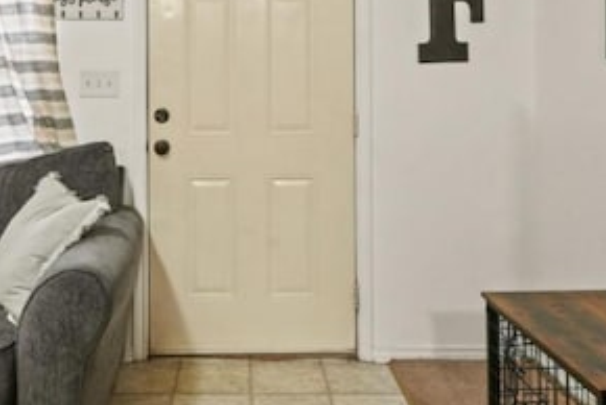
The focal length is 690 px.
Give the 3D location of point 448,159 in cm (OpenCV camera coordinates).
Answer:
(62, -19, 305)

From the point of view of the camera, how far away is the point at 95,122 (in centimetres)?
287

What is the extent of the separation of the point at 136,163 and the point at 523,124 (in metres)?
1.68

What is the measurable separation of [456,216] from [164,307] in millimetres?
1337

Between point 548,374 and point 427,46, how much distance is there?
153 centimetres

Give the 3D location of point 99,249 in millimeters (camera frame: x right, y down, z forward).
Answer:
(-634, 143, 2113)

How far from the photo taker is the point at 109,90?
2.86m

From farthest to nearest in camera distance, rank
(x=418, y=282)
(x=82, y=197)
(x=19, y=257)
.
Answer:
(x=418, y=282) → (x=82, y=197) → (x=19, y=257)

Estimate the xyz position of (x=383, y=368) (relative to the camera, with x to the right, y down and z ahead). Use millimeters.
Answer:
(329, 687, 3016)

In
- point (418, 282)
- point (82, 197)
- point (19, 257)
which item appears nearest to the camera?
point (19, 257)

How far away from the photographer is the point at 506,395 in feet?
7.08

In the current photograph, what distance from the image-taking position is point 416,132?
302cm

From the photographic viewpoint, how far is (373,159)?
3.00 metres

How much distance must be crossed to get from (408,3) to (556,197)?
100cm

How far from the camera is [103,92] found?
9.37ft

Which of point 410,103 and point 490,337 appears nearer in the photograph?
point 490,337

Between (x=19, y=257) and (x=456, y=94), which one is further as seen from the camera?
(x=456, y=94)

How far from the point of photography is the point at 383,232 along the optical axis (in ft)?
10.0

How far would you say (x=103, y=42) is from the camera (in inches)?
112

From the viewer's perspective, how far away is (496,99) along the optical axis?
3.03 m

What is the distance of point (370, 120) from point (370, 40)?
0.34m

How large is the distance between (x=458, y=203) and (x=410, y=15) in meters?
0.84
